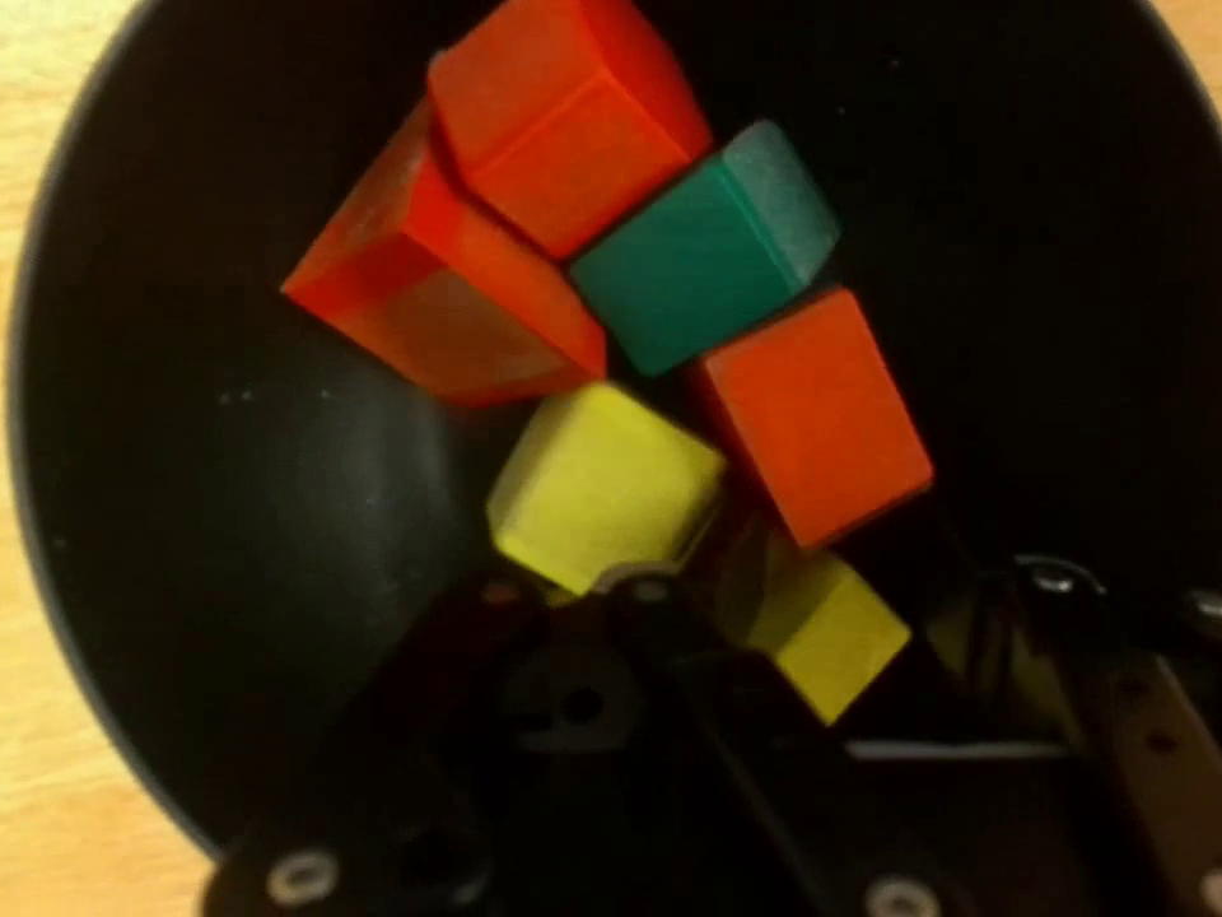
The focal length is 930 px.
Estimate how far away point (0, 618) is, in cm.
18.4
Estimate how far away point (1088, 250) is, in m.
0.147
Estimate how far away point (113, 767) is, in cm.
19.0
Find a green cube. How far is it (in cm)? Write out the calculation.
Location: (696, 261)
Endpoints: (664, 191), (761, 324)
Size in the image = √((761 - 664)² + (324 - 191)²) = 165 px
Physical size ≈ 2.4 cm
Depth = focal length · physical size / size in the image = 930 · 2.4 / 165 = 13.5 cm
